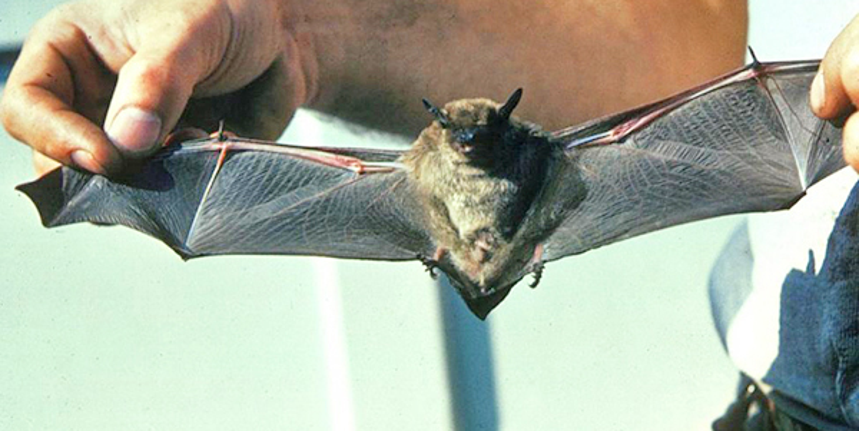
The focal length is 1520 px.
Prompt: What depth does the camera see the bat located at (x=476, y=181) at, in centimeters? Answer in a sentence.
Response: The z-distance from the camera to the bat located at (x=476, y=181) is 48.8cm.

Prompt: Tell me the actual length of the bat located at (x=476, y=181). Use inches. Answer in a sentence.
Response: Along its longest axis, the bat located at (x=476, y=181) measures 10.4in.

